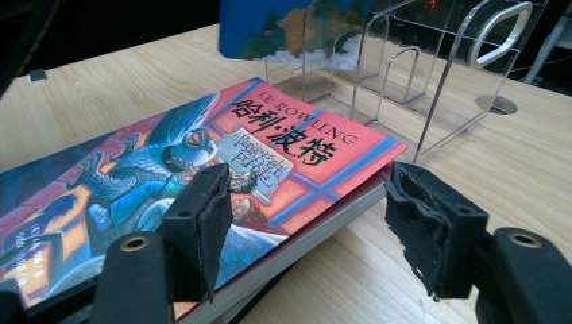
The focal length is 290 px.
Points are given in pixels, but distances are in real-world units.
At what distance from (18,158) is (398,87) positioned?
46.7cm

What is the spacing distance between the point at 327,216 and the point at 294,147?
5.6 cm

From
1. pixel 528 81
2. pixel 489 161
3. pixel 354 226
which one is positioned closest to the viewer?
pixel 354 226

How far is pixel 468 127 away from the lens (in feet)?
1.08

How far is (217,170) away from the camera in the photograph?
0.09m

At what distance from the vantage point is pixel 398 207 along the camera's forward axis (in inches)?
3.54

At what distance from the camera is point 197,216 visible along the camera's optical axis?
0.07 meters

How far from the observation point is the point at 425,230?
78mm

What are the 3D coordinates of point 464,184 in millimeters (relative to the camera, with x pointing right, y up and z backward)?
(165, -20, -268)

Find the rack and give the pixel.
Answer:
(405, 74)

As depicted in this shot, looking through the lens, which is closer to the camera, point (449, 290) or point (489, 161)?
point (449, 290)

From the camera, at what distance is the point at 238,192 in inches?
6.86

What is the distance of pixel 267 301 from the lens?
197 millimetres

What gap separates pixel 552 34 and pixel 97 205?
2.03 meters

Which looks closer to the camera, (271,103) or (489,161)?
(271,103)

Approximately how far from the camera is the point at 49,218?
17.5 cm

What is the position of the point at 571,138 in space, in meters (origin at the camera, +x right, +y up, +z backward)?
(0.306, 0.025, -0.312)

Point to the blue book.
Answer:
(283, 26)

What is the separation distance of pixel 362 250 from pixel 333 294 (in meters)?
0.04
